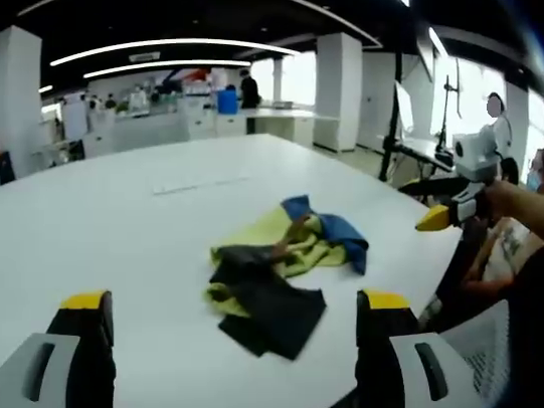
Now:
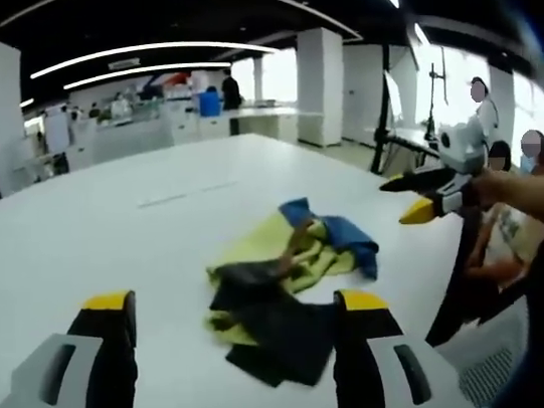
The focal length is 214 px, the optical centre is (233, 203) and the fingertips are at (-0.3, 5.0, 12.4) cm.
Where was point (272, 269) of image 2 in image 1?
[266, 253]
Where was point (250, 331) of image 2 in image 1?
[243, 304]
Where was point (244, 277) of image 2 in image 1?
[241, 257]
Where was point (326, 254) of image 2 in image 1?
[319, 247]
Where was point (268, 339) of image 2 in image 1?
[259, 313]
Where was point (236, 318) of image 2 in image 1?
[232, 291]
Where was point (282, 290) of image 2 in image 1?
[274, 273]
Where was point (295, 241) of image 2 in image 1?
[292, 232]
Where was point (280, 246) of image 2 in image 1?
[278, 235]
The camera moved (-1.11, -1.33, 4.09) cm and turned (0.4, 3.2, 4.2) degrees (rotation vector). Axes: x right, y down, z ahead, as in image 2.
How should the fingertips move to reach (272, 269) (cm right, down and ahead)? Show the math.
In image 1: (266, 253)
Lens distortion: too large to triangulate
Estimated depth ~ 25.1 cm
Right of the camera ~ 4.8 cm
Down from the camera ~ 8.1 cm
Offset = (right, down, depth) - fingertips = (4.8, 8.1, 25.1) - (-0.3, 5.0, 12.4) = (5.1, 3.1, 12.7) cm
If I closed now, would that point be between the fingertips? no
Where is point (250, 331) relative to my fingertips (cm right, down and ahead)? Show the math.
In image 1: (243, 304)
Lens distortion: too large to triangulate
Estimated depth ~ 19.3 cm
Right of the camera ~ 1.8 cm
Down from the camera ~ 13.2 cm
Offset = (right, down, depth) - fingertips = (1.8, 13.2, 19.3) - (-0.3, 5.0, 12.4) = (2.1, 8.2, 6.9) cm
If I closed now, would that point be between the fingertips? no
